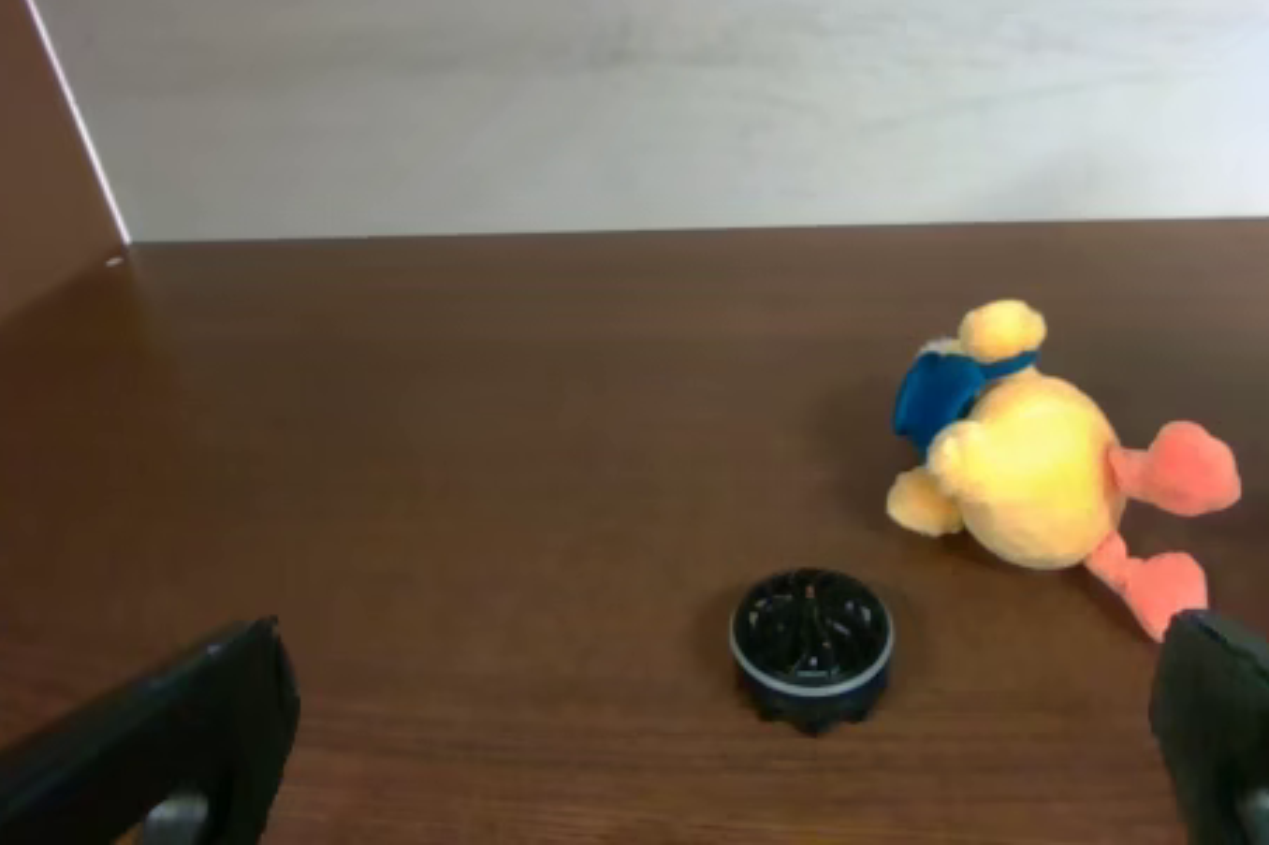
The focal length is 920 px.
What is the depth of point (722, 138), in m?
0.600
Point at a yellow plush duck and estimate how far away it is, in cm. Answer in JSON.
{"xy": [1028, 478], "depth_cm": 30.4}
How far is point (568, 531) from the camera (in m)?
0.371
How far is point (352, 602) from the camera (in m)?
0.345
